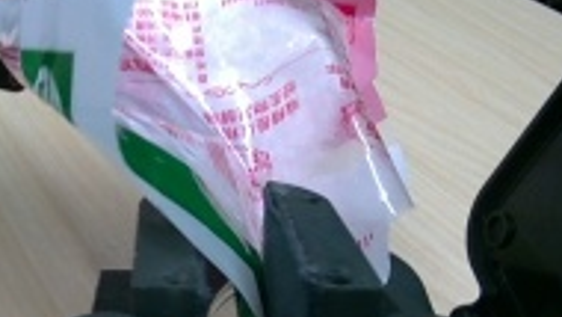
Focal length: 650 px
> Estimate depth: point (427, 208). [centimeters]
35.1
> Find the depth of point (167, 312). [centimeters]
7.5
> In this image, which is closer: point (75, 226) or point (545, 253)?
point (545, 253)
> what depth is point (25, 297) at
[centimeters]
25.6
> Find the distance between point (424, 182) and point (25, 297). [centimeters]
22.1
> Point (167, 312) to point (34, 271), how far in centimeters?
21.7
